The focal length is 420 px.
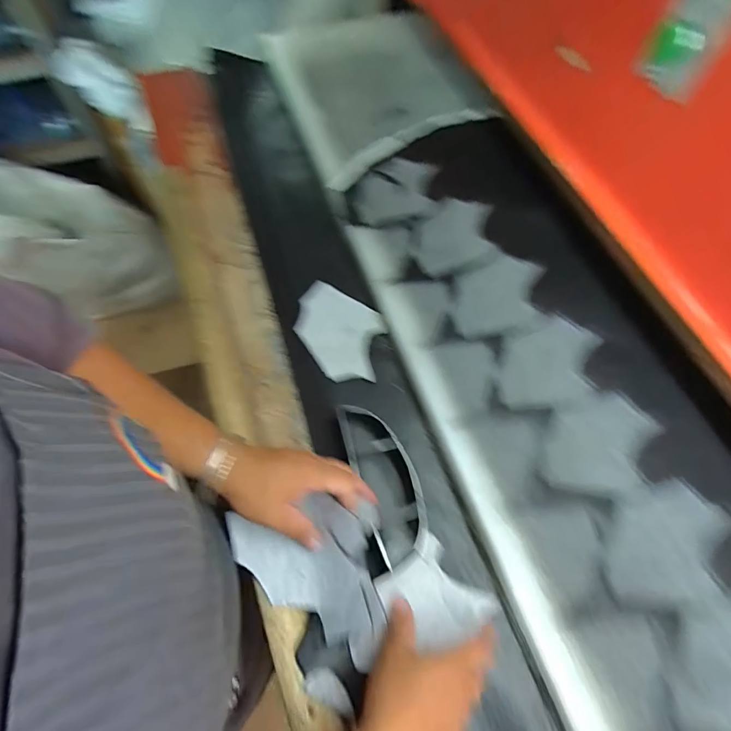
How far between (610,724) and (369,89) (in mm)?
865

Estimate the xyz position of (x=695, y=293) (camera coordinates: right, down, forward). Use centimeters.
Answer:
(39.8, -8.7, 50.8)

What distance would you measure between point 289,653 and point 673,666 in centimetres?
34.6

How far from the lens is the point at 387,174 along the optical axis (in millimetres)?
630

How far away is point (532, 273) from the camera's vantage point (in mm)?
576

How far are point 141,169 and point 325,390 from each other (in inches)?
49.00

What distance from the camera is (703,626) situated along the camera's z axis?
1.283 feet

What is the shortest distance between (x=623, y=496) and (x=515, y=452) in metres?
0.115

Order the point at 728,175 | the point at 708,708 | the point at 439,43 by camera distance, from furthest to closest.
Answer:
the point at 439,43 > the point at 728,175 > the point at 708,708

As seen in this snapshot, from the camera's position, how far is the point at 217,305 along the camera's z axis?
0.526 m

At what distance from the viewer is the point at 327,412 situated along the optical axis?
0.519 meters

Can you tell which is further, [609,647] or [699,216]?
[699,216]

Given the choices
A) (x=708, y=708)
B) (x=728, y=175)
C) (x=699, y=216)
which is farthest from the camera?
(x=699, y=216)

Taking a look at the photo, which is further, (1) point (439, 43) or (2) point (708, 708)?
(1) point (439, 43)

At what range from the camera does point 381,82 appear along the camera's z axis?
2.312 ft

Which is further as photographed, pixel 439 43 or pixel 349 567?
pixel 439 43

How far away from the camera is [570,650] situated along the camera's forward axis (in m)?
0.389

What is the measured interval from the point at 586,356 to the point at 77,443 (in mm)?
514

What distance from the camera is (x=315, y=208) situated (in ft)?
2.044

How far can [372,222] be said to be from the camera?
23.38 inches

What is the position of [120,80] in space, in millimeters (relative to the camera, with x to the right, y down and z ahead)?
(-636, -740, 1092)

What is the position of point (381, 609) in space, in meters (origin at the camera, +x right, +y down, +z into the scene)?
(0.013, 0.201, 0.345)

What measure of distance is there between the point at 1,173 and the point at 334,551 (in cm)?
151.4
